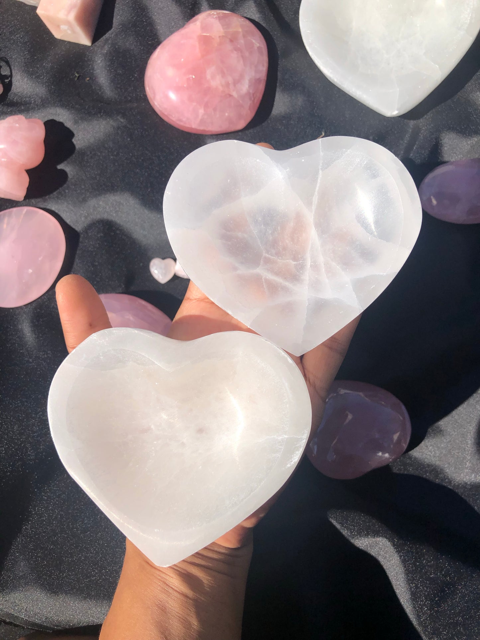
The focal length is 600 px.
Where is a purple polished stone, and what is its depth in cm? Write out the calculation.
Location: (359, 430)
Opposite edges: (318, 468), (395, 397)
Size in the image = sqrt((395 - 318)**2 + (468 - 397)**2) = 105 px
Physical size ~ 5.6 cm
Depth = focal length * physical size / size in the image = 600 * 5.6 / 105 = 32.0 cm
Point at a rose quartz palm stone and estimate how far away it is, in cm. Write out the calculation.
Location: (209, 73)
Opposite edges: (164, 120), (254, 26)
Size in the image = sqrt((254 - 164)**2 + (120 - 26)**2) = 130 px
Physical size ~ 7.1 cm
Depth = focal length * physical size / size in the image = 600 * 7.1 / 130 = 32.8 cm
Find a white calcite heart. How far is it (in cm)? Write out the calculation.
Location: (178, 432)
Opposite edges: (52, 430), (309, 432)
Size in the image = sqrt((309 - 52)**2 + (432 - 430)**2) = 257 px
Physical size ~ 11.4 cm
Depth = focal length * physical size / size in the image = 600 * 11.4 / 257 = 26.6 cm
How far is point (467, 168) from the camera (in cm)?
32.4
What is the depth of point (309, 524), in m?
0.33
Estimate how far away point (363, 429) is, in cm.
31.7
